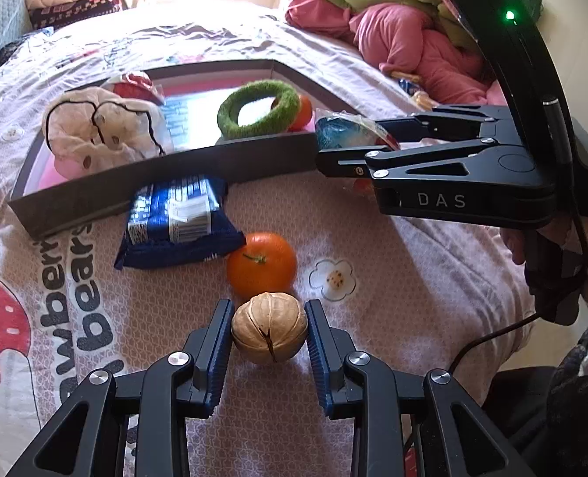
Which has the lower depth value, the surface at (478,183) or the surface at (353,129)? Answer in a sentence.
Of the surface at (478,183) and the surface at (353,129), the camera is closer to the surface at (478,183).

Please report the distance between the lens and the surface at (103,277). Answer in a sentence.
From the viewpoint of this photo, the surface at (103,277) is 12.3 centimeters away.

the depth at the surface at (366,200)? Answer in a sentence.
In this image, the depth of the surface at (366,200) is roughly 20.6 centimeters.

Check which of the surface at (76,216) and the surface at (353,403) is farther from the camera. Answer in a sentence.
Of the two, the surface at (76,216) and the surface at (353,403), the farther is the surface at (76,216).

Between the surface at (366,200) and the surface at (103,277), how far is it? Answer in a sentence.
In the real scene, the surface at (103,277) and the surface at (366,200) are separated by 19.0 centimeters, point to point.

What's the range from the camera to the surface at (109,134)? Answer in a sentence.
The range from the camera to the surface at (109,134) is 15.8 centimeters.

If I drew a straight line from the surface at (478,183) to the surface at (353,403), how long would it be? Answer in a sentence.
Between the surface at (478,183) and the surface at (353,403), the distance is 8.4 centimeters.

